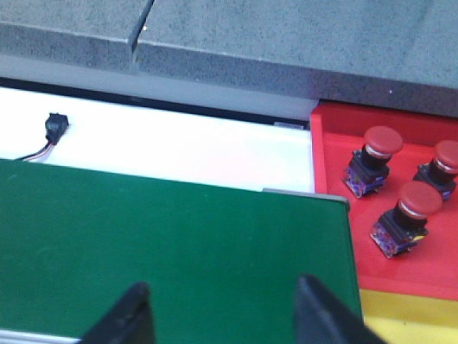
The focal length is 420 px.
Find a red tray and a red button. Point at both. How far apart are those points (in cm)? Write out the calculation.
Red tray: at (452, 265), depth ≈ 42.3 cm
Red button: at (383, 139), depth ≈ 42.2 cm
Gap in the image plane ≈ 14.2 cm
Depth gap = 42.3 - 42.2 = 0.1 cm
Straight-line distance = √(gap in the image plane² + depth gap²) = √(14.2² + 0.1²) = 14.2 cm
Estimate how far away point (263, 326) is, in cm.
29.6
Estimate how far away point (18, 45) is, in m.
0.479
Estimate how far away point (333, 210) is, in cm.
36.9
